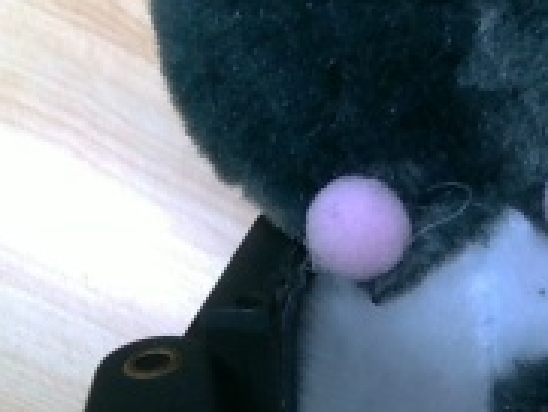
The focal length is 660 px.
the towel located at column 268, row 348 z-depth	Not found.
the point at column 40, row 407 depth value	250 millimetres.
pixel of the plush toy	column 455, row 31
